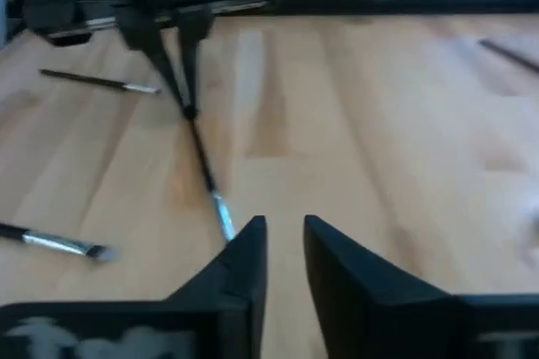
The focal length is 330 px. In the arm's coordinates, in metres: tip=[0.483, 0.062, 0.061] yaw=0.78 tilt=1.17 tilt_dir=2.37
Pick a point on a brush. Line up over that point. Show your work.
Brush: pixel (100, 253)
Going straight down, the gripper lands at: (289, 321)
Offset right in the picture ≈ -0.103 m
Offset up in the picture ≈ 0.036 m
Picture right, in the arm's axes = (cos(yaw), sin(yaw)) = (cos(0.78), sin(0.78)) = (0.711, 0.703)
Picture up, in the arm's axes = (-sin(yaw), cos(yaw)) = (-0.703, 0.711)
Move = offset right * picture right + offset up * picture up = -0.103 * (0.711, 0.703) + 0.036 * (-0.703, 0.711) = (-0.099, -0.047) m
New position = tip + move = (0.483, 0.062) + (-0.099, -0.047) = (0.384, 0.015) m
Distance to move = sqrt((-0.099)^2 + (-0.047)^2) = 0.110 m
Lined up before the move (within 0.02 m)? 0.110 >= 0.02, so no
